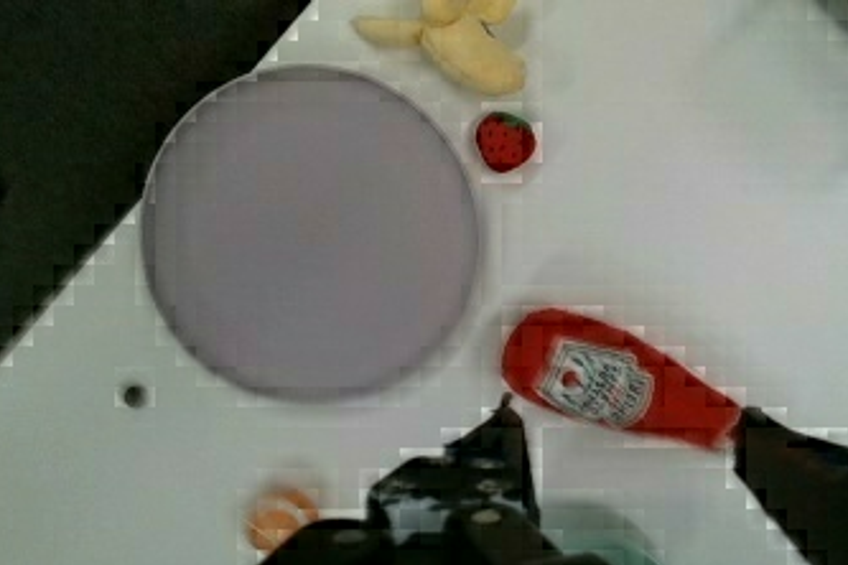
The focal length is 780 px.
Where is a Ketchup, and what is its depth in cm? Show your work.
Position in the image: (612, 383)
Edges: (604, 425), (637, 337)
Size in pixels = √((637 - 604)² + (425 - 337)²) = 94 px
True size ≈ 6.7 cm
Depth = focal length · true size / size in pixels = 780 · 6.7 / 94 = 55.6 cm
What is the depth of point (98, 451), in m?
0.563
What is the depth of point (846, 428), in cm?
59.6
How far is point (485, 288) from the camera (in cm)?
58.1
